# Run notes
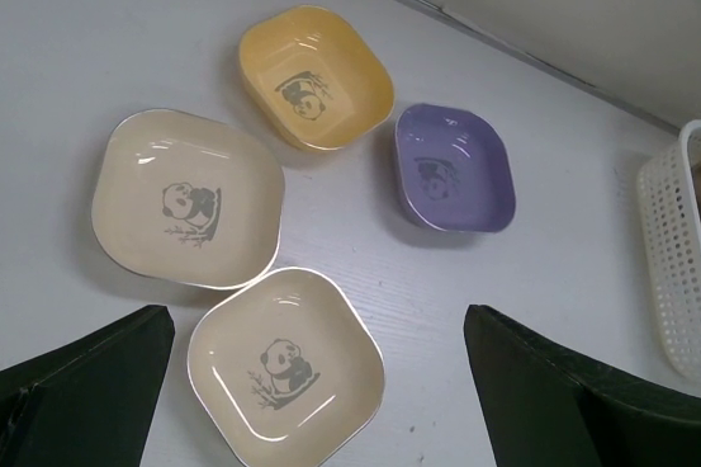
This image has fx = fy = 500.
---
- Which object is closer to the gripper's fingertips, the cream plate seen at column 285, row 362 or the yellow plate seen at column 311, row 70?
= cream plate
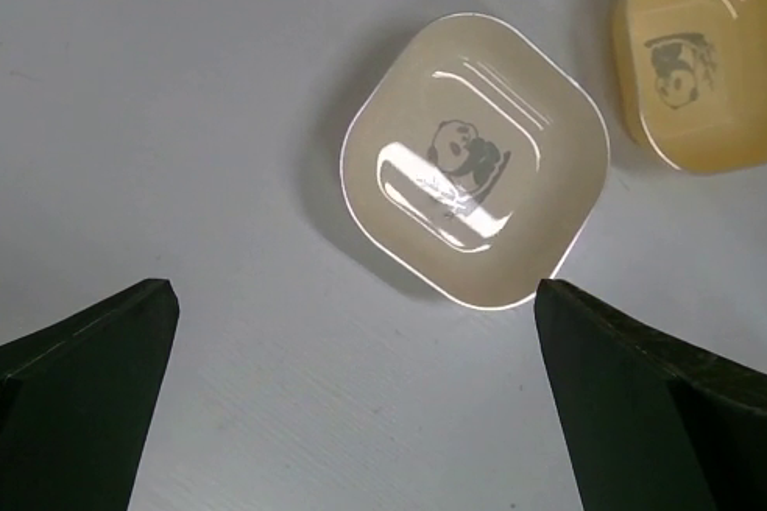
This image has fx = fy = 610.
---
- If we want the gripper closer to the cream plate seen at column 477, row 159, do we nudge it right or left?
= right
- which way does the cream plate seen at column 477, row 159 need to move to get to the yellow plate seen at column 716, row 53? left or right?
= right
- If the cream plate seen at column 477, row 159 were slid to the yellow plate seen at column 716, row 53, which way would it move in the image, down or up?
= up
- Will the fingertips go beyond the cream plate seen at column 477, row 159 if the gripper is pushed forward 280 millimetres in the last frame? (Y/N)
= Y
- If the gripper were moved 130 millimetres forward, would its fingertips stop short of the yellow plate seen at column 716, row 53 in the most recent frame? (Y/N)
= Y
